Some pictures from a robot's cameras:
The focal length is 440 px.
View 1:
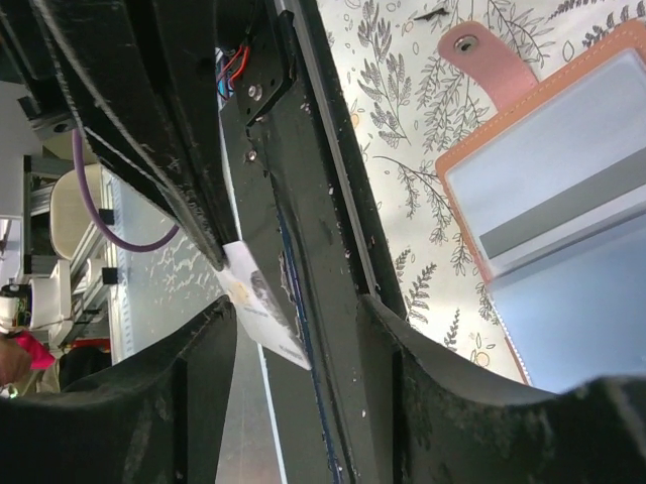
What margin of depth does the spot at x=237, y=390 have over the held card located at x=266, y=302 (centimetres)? The front-to-back separation from the held card located at x=266, y=302 back to the spot at x=237, y=390 is 22.9 cm.
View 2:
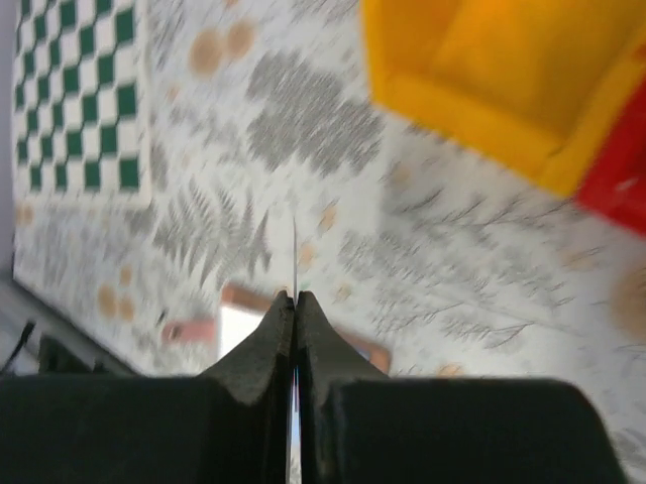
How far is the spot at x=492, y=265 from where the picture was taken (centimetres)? By my estimate, the spot at x=492, y=265 is 26.0 cm from the camera.
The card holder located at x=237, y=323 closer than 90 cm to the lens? Yes
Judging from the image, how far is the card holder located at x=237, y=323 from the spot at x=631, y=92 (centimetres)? A straight line from the card holder located at x=237, y=323 to the spot at x=631, y=92 would be 31.1 cm long.
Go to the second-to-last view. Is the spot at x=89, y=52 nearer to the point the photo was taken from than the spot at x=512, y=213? Yes
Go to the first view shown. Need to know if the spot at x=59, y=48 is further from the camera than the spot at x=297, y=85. No
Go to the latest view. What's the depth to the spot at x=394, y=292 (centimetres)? The spot at x=394, y=292 sits 29.5 cm from the camera.
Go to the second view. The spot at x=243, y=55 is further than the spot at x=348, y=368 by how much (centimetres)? The spot at x=243, y=55 is farther from the camera than the spot at x=348, y=368 by 27.0 cm.
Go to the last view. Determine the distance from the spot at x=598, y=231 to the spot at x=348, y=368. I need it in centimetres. The real-world distance between the spot at x=598, y=231 and the spot at x=348, y=368 is approximately 20.4 cm.
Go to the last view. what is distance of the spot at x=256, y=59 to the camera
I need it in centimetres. The depth of the spot at x=256, y=59 is 34.4 cm.
